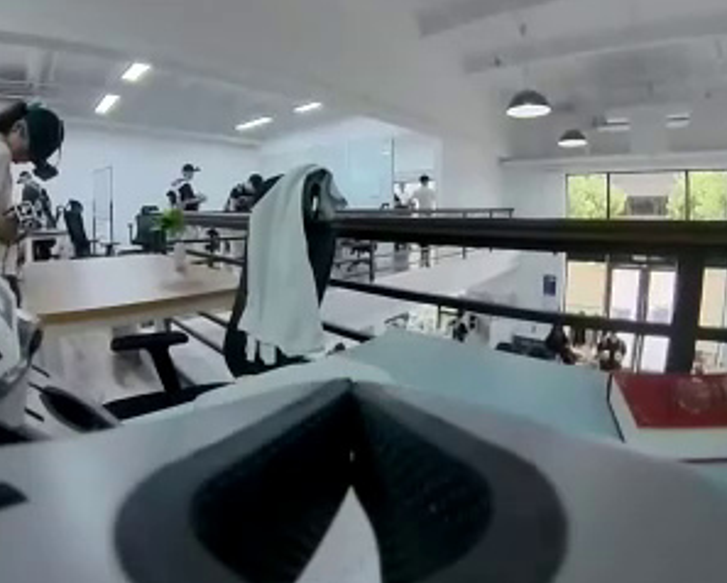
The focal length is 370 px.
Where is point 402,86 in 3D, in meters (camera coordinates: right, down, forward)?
(0.523, -2.648, 4.314)

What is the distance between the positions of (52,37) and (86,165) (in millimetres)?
3025

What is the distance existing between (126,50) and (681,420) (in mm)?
3783

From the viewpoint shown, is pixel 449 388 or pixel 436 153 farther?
pixel 436 153

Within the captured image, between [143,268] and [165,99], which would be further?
[165,99]

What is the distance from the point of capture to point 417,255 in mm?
5140

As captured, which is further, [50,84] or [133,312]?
[50,84]

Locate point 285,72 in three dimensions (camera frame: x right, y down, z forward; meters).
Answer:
(-0.833, -2.245, 3.342)

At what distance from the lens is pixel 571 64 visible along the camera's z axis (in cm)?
423.6

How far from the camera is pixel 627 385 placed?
1.562 ft

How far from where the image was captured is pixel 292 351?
2.944ft

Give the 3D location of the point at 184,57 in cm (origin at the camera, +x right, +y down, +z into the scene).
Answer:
(-165.7, -205.3, 271.5)

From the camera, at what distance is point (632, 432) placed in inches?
15.67

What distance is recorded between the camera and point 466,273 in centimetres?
540.1

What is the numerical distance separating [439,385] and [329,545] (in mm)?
356

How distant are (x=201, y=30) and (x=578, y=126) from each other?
5630 millimetres

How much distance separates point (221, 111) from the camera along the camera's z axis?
508.2 cm

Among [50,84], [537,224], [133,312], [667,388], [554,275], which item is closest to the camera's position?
[667,388]

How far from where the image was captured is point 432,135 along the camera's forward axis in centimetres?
502.3

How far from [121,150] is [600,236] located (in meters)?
6.07

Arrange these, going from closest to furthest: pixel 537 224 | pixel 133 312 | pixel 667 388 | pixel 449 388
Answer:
pixel 667 388 < pixel 449 388 < pixel 537 224 < pixel 133 312

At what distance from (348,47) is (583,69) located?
3536mm

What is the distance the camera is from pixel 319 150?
5425 mm
